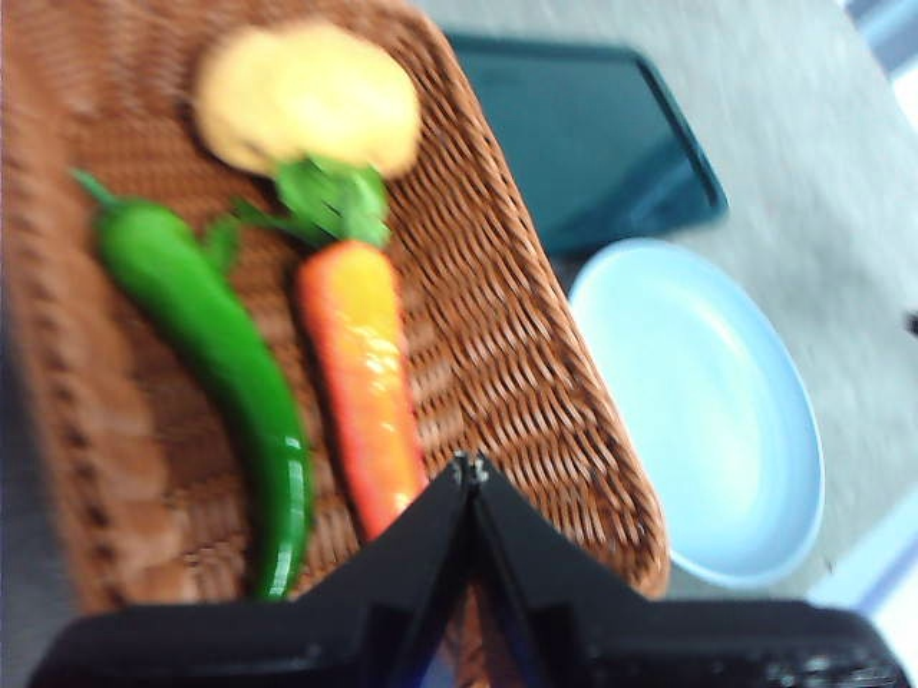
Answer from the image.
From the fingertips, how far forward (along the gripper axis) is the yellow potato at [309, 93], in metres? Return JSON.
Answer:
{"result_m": 0.153}
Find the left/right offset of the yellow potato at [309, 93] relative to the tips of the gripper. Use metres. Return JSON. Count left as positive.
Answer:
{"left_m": 0.061}
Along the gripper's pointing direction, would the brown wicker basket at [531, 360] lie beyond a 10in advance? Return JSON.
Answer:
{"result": false}
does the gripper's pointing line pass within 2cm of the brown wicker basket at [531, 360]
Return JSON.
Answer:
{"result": false}
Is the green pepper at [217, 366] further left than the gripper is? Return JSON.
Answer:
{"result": true}
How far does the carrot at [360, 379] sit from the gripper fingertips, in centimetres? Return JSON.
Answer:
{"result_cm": 12.3}
